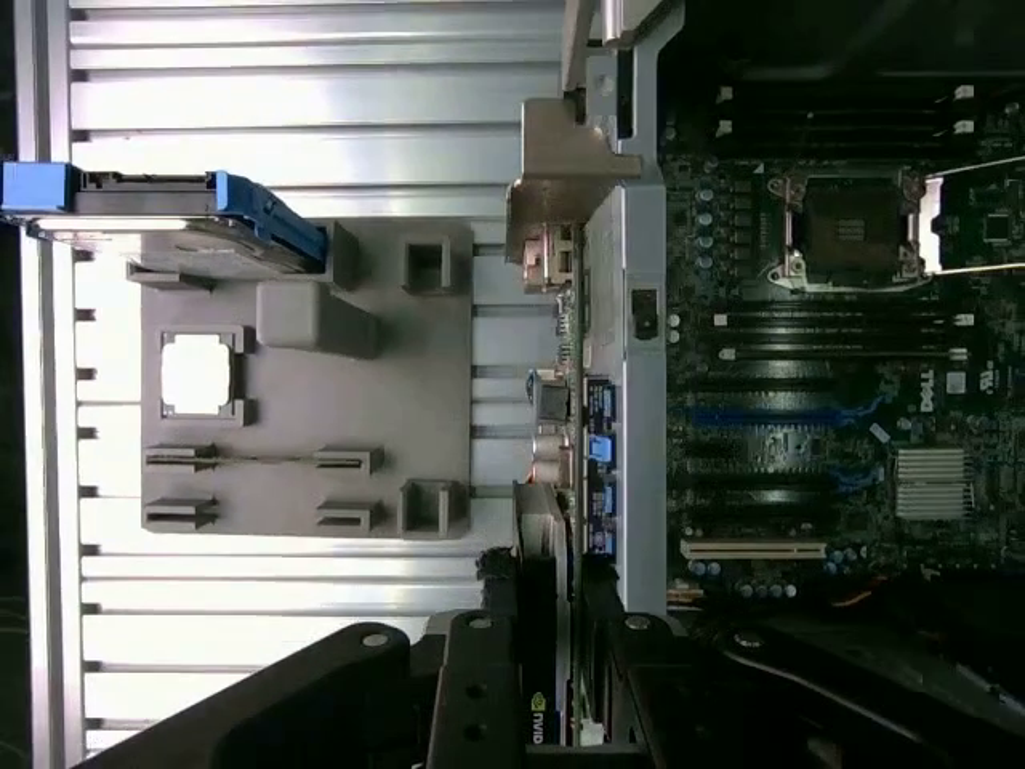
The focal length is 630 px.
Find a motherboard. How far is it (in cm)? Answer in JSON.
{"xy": [844, 239], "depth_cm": 38.8}
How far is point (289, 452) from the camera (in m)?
0.414
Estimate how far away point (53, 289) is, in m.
0.422
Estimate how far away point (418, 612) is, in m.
0.419
